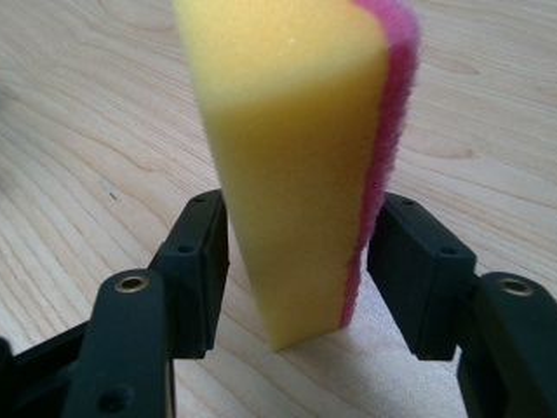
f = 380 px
Question: What depth does the camera see pixel column 483, row 319 at, in metres? Just the number.
Answer: 0.066

Question: is pixel column 209, row 371 behind the sponge at column 301, row 164 depth-wise
Answer: yes

Question: Pixel column 223, row 382 — depth, in metres? Just the number.
Answer: 0.127

Question: Give the depth of pixel column 49, row 206 relative to the camera. [metres] Just the number.
Answer: 0.179

Question: What's the depth of pixel column 312, row 312 in this frame, in metres? Just the number.
Answer: 0.101

Question: distance pixel column 312, row 312 and the sponge at column 301, row 164
[metres] Just the number.
Answer: 0.049

Question: Measure the straight-line distance from pixel column 223, row 382 to pixel column 209, row 371. [metres] Just the number.
Answer: 0.006

Question: Estimate depth: pixel column 516, row 343. [metres] Just the number.
Answer: 0.056

